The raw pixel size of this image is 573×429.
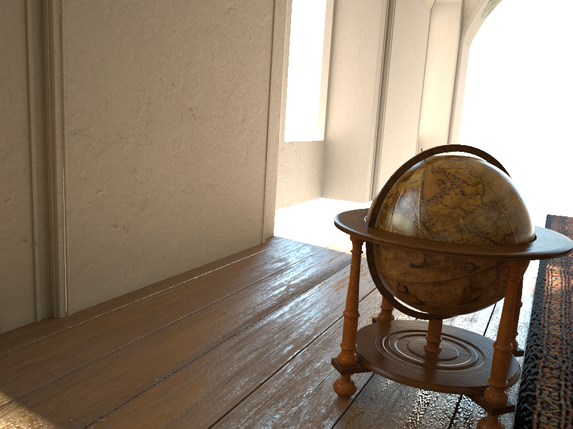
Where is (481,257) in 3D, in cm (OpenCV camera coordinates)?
(88, 20, 250)

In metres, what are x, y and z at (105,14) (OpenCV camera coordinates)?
(-1.32, -1.46, 4.03)

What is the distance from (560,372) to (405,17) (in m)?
9.14

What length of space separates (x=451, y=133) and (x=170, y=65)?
47.6ft

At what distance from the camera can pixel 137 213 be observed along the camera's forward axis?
4.61 metres

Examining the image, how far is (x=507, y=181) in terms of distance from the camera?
287cm

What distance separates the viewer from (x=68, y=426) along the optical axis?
2631mm

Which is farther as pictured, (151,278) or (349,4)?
(349,4)

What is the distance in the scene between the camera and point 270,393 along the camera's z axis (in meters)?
3.09

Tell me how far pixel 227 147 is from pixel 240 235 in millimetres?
1063

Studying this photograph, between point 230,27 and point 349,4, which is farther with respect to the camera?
point 349,4

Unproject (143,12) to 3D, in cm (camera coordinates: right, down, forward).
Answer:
(-113, -161, 439)

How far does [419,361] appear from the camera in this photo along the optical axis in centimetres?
306

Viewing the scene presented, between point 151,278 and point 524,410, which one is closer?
point 524,410

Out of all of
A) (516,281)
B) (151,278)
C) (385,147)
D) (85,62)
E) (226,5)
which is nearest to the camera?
(516,281)

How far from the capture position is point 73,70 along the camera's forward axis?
151 inches

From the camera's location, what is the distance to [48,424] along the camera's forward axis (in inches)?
104

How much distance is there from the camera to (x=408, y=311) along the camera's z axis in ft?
10.3

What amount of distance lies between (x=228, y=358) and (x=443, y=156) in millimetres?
1806

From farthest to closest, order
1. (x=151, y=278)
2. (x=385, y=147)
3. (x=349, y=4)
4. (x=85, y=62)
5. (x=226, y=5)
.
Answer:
(x=385, y=147), (x=349, y=4), (x=226, y=5), (x=151, y=278), (x=85, y=62)

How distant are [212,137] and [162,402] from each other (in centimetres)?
313

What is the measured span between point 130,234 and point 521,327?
3.27 metres

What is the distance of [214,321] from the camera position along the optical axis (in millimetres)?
4110
